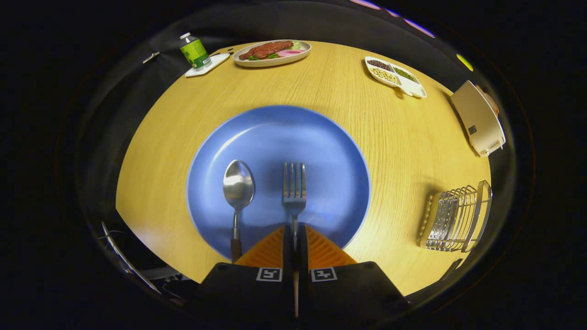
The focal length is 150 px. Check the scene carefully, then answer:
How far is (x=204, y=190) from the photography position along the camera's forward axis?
6.53 inches

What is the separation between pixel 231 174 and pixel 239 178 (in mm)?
12

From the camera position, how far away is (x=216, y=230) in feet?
0.489

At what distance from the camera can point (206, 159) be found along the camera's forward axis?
6.73 inches

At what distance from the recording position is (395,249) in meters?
0.141

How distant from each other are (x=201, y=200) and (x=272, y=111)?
16.1cm

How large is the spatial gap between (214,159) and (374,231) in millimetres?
231

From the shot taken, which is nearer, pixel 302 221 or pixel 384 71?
pixel 302 221

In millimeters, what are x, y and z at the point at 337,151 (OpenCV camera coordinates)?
(50, -28, 177)

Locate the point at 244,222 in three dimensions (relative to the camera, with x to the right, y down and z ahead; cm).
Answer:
(-6.2, 7.0, 16.0)

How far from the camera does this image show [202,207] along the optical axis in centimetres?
15.5

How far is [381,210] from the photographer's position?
6.35 inches

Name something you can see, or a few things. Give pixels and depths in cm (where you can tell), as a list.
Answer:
- green bottle (194, 51)
- beige appliance (478, 118)
- metal fork (294, 192): 16.5 cm
- wire cutlery holder (456, 219)
- blue plate (275, 137): 19.1 cm
- metal spoon (238, 190): 16.7 cm

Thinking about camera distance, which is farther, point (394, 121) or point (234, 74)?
point (234, 74)

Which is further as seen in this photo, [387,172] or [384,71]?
[384,71]

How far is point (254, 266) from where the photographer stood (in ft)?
0.242

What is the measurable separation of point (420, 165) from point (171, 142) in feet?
1.457

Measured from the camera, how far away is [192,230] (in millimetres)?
166
